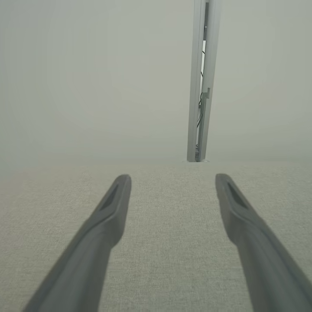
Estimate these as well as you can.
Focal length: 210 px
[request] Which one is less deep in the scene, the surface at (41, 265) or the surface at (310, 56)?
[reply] the surface at (41, 265)
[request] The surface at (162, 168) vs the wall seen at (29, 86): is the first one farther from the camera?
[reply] no
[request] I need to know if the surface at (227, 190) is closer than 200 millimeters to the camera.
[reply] yes
